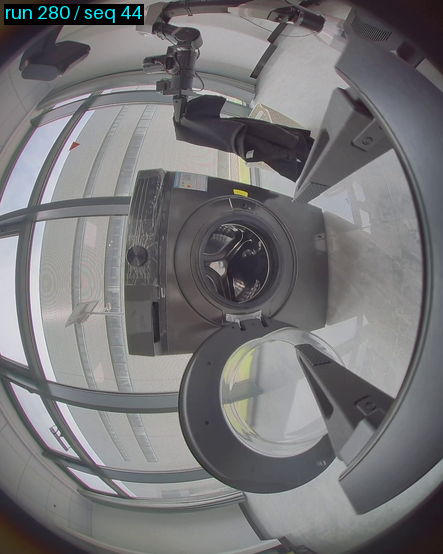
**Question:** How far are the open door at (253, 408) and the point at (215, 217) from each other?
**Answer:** 51 cm

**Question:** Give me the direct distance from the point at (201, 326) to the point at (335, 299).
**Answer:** 61 cm

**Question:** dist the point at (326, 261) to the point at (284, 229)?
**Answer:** 28 cm

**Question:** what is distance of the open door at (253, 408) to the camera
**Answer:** 23 cm

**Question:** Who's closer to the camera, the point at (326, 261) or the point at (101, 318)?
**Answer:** the point at (326, 261)

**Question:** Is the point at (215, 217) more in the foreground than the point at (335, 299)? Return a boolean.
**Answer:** true

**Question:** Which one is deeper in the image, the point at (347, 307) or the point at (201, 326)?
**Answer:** the point at (347, 307)

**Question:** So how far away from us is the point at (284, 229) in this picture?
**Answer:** 54 cm

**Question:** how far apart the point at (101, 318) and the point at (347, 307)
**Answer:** 146 cm

